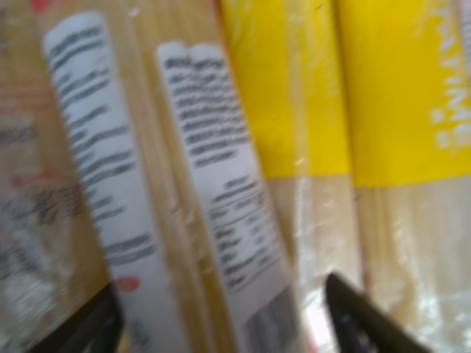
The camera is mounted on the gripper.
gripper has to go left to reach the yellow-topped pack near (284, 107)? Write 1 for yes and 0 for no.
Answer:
0
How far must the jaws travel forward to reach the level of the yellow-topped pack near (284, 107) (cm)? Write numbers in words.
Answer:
six centimetres
